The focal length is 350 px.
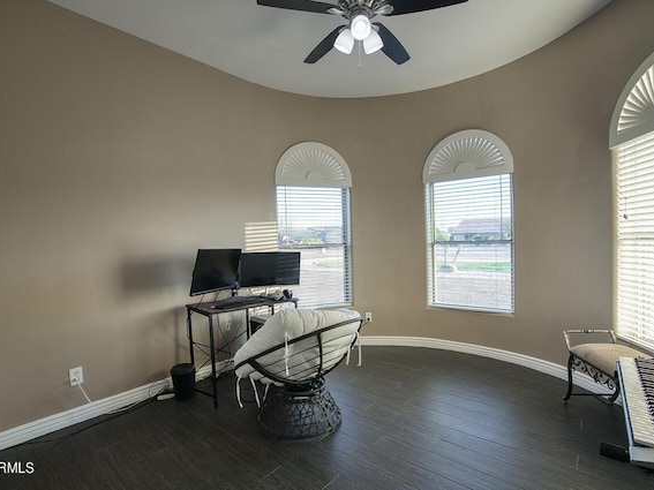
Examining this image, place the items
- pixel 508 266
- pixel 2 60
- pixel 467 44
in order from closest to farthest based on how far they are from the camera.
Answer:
pixel 2 60 < pixel 467 44 < pixel 508 266

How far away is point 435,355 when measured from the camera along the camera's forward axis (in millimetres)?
4052

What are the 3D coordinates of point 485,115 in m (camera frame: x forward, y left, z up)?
(3.86, -1.74, 1.43)

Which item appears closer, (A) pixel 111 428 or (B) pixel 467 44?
(A) pixel 111 428

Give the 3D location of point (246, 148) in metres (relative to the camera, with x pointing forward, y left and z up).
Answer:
(3.86, 0.90, 1.08)

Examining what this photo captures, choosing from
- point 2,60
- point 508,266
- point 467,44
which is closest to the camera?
point 2,60

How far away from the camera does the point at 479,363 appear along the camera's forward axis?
12.4 feet

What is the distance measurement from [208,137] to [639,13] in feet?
12.2

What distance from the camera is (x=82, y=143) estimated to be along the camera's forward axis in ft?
8.95

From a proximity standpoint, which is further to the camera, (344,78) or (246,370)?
(344,78)

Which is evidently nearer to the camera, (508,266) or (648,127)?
(648,127)

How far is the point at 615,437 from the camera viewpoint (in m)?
2.35

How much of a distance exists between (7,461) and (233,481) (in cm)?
155

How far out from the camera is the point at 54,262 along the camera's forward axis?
2.59 meters

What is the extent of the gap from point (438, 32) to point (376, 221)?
2153mm

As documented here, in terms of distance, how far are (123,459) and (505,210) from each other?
4.05 metres

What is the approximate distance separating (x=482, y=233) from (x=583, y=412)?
6.33 feet

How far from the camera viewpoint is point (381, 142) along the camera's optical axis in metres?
4.44

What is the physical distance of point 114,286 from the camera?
9.54ft

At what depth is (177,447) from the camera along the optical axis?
7.67 ft

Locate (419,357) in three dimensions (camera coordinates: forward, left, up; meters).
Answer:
(3.98, -1.05, -1.29)

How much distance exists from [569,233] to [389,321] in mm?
2193

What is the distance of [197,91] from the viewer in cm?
347
